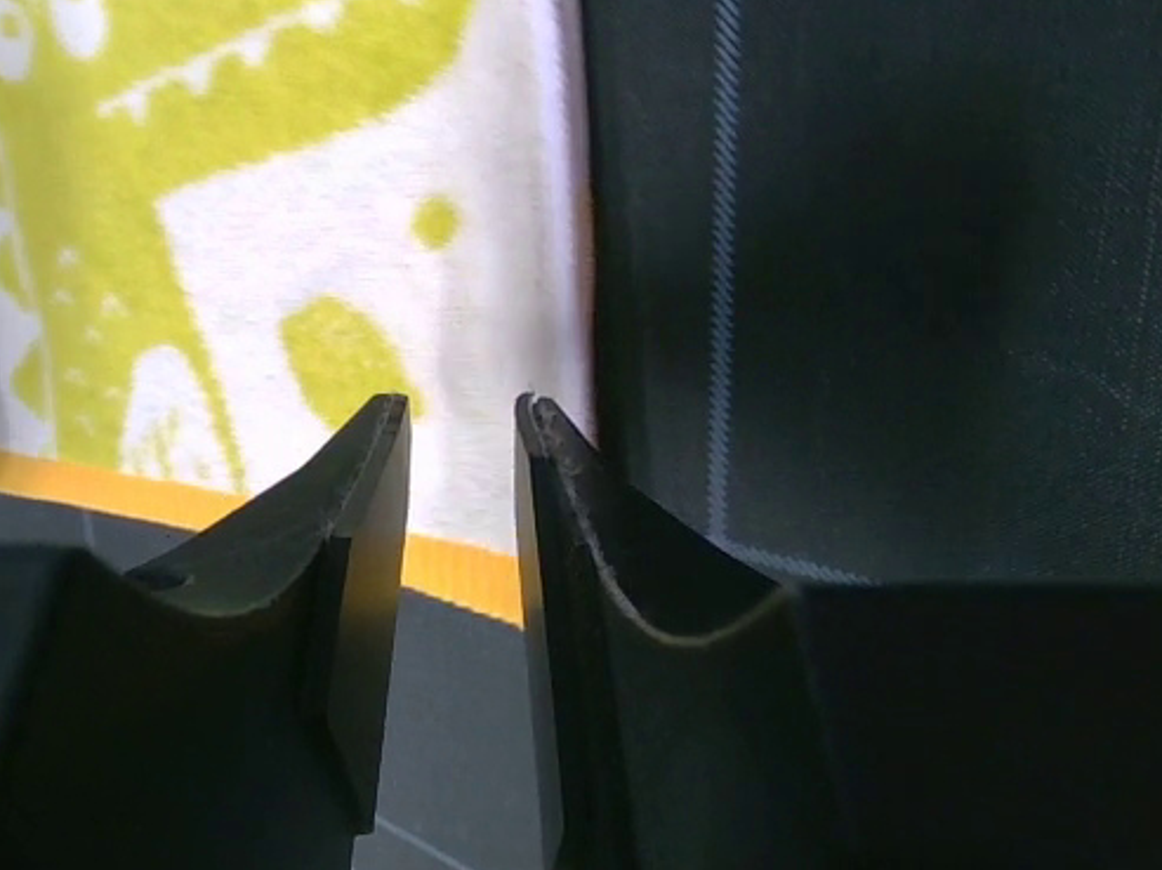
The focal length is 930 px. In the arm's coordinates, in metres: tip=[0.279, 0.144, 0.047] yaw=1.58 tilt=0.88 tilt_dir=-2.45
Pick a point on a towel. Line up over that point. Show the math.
Towel: pixel (206, 10)
Where the gripper would land: (556, 378)
Error right in the picture ≈ -0.089 m
Error up in the picture ≈ 0.069 m
Picture right, in the arm's axes = (cos(yaw), sin(yaw)) = (cos(1.58), sin(1.58)) = (-0.009, 1.000)
Picture up, in the arm's axes = (-sin(yaw), cos(yaw)) = (-1.000, -0.009)
Move = error right * picture right + error up * picture up = -0.089 * (-0.009, 1.000) + 0.069 * (-1.000, -0.009) = (-0.068, -0.090) m
Goal = tip + move = (0.279, 0.144) + (-0.068, -0.090) = (0.211, 0.054) m
Distance to move = sqrt((-0.068)^2 + (-0.090)^2) = 0.113 m
Lined up before moving (within 0.02 m)? 0.113 >= 0.02, so no
